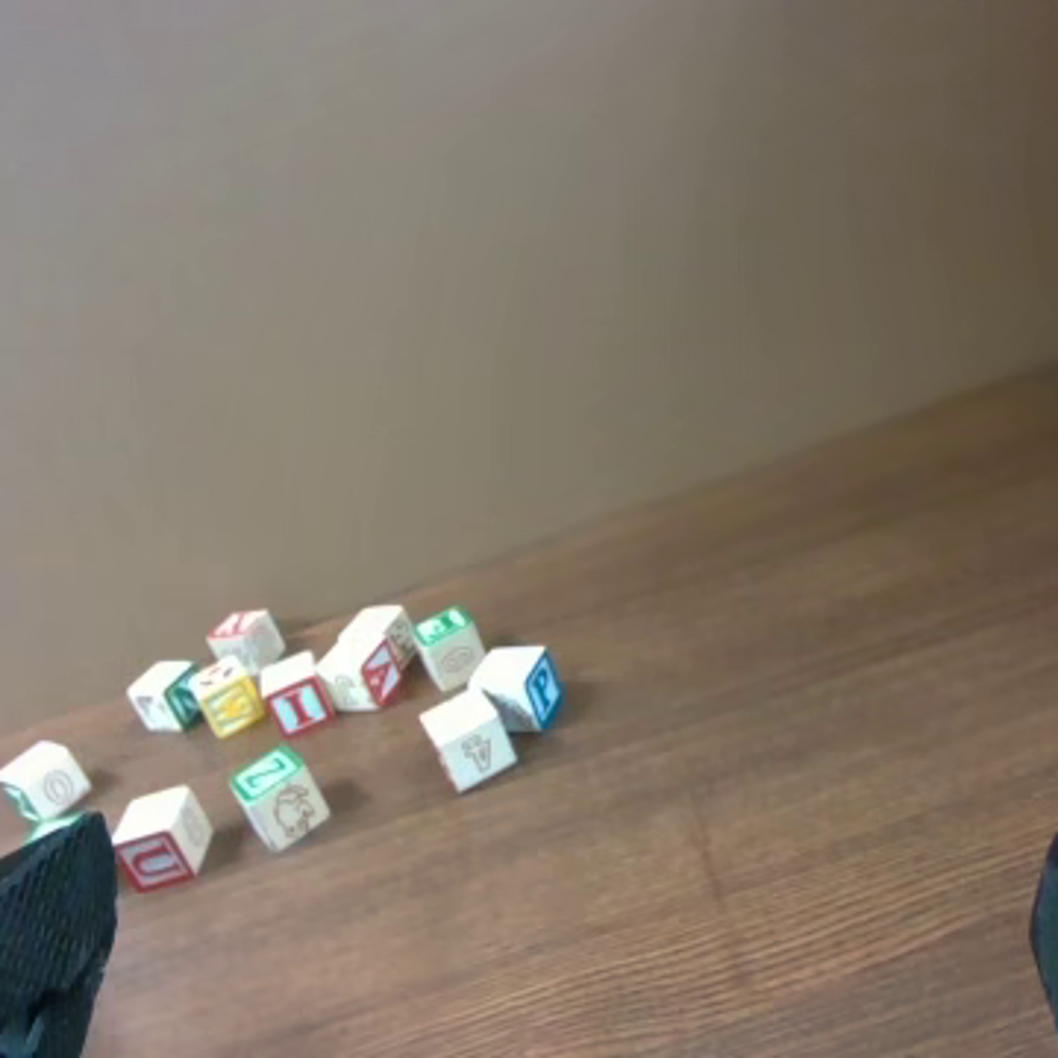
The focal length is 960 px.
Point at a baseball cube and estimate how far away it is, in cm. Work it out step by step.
Position in the image: (274, 789)
Edge pixels: (256, 762), (305, 835)
Size in the image = √((305 − 256)² + (835 − 762)²) = 88 px
Real size ≈ 4.1 cm
Depth = focal length × real size / size in the image = 960 × 4.1 / 88 = 44.7 cm
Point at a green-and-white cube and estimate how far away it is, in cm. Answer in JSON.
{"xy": [445, 633], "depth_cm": 50.3}
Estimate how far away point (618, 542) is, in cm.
61.4
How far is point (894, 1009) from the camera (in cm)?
27.9
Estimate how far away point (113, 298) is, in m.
0.550
